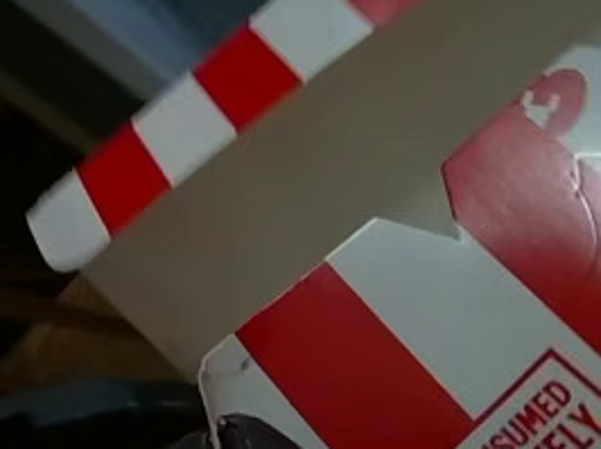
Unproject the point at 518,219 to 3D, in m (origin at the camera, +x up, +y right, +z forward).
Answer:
(0.000, 0.032, 0.143)

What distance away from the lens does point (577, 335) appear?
0.13 meters

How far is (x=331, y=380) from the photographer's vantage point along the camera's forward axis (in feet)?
0.46

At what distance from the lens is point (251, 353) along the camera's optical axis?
5.67 inches

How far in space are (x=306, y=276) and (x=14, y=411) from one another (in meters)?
0.10

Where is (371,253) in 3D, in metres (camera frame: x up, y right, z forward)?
(-0.005, 0.011, 0.147)

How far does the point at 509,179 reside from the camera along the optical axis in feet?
0.48

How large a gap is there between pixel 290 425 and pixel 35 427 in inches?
3.91

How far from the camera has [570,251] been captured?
139 mm

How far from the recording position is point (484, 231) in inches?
5.66

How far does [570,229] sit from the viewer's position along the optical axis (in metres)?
0.14

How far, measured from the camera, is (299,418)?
138 mm

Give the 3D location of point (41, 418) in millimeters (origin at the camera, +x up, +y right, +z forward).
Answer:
(-47, -62, 213)

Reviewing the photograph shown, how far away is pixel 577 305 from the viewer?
0.444ft
